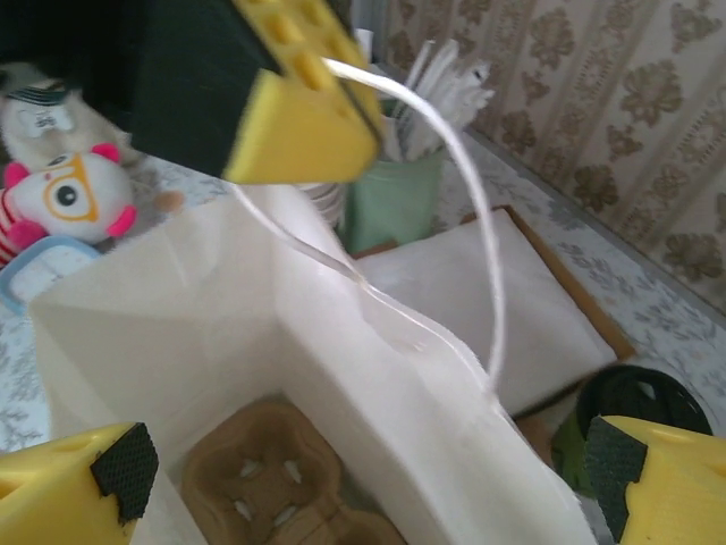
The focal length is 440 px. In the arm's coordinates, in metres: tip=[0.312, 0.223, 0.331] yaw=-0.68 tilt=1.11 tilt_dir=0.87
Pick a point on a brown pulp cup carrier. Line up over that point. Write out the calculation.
Brown pulp cup carrier: pixel (261, 483)
Where the gripper would land: below the image
Error right in the image ≈ -0.076 m
Error up in the image ≈ 0.063 m
Image right, in the arm's axes = (cos(yaw), sin(yaw)) = (cos(-0.68), sin(-0.68)) = (0.778, -0.629)
Image up, in the arm's axes = (-sin(yaw), cos(yaw)) = (0.629, 0.778)
Move = error right × image right + error up × image up = -0.076 × (0.778, -0.629) + 0.063 × (0.629, 0.778) = (-0.020, 0.097) m
New position = tip + move = (0.312, 0.223) + (-0.020, 0.097) = (0.292, 0.320) m
Distance to move = √((-0.020)² + 0.097²) = 0.099 m
Lined up before moving (within 0.02 m)? 0.099 ≥ 0.02, so no
